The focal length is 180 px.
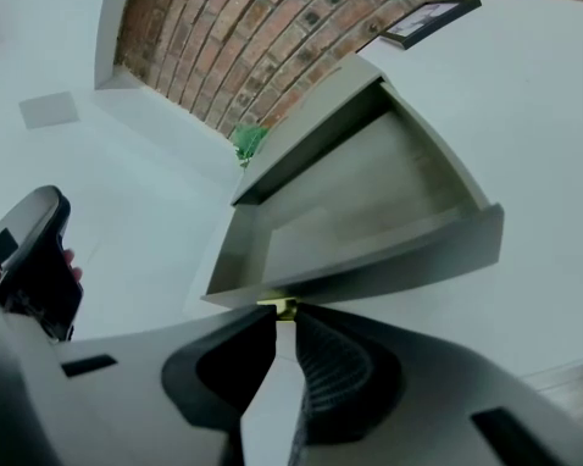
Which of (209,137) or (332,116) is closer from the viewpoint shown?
(332,116)

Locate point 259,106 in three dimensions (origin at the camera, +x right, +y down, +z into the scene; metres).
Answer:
(-0.105, -0.413, 0.514)

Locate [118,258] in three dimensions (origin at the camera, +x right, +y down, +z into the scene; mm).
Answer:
(-527, 90, 437)

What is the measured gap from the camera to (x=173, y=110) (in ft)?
1.716

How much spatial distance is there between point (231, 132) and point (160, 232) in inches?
17.64

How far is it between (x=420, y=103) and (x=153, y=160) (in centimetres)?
74.3

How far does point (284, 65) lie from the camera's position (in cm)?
39.2

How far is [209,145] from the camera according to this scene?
23.48 inches

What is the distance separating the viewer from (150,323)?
45.0 cm

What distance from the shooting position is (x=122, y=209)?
18.55 inches

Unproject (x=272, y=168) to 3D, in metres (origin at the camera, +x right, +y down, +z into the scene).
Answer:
(-0.020, -0.069, 0.190)

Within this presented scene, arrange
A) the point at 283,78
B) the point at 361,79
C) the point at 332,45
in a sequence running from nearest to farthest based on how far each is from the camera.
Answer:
the point at 361,79 < the point at 332,45 < the point at 283,78

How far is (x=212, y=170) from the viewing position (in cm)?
59.2

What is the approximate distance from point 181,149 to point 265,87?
0.349 m

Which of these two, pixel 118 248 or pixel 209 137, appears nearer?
pixel 118 248

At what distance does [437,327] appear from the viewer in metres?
0.072

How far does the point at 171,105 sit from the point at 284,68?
455 millimetres

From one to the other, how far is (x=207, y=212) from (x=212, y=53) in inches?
21.76

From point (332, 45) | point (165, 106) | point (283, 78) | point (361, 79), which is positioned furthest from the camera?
point (165, 106)

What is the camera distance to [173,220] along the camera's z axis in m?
0.580

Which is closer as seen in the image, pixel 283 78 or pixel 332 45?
pixel 332 45

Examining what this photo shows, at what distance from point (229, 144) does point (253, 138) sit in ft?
0.677

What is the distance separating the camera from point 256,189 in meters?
0.222
